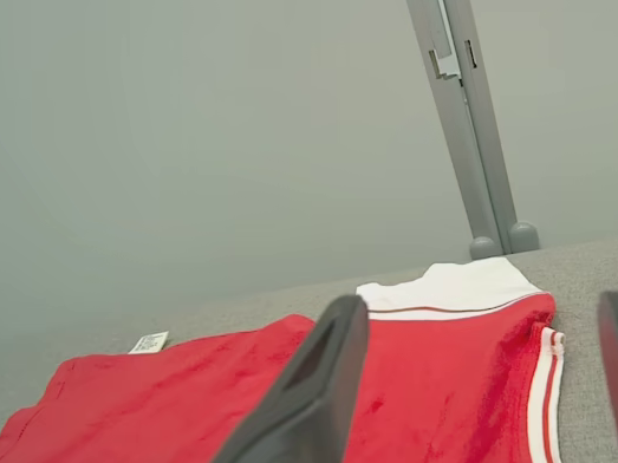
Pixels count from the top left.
point (127, 24) → point (434, 364) length (mm): 659
point (617, 105) → point (544, 15) length (mm): 142
point (96, 344) z-depth (mm): 606
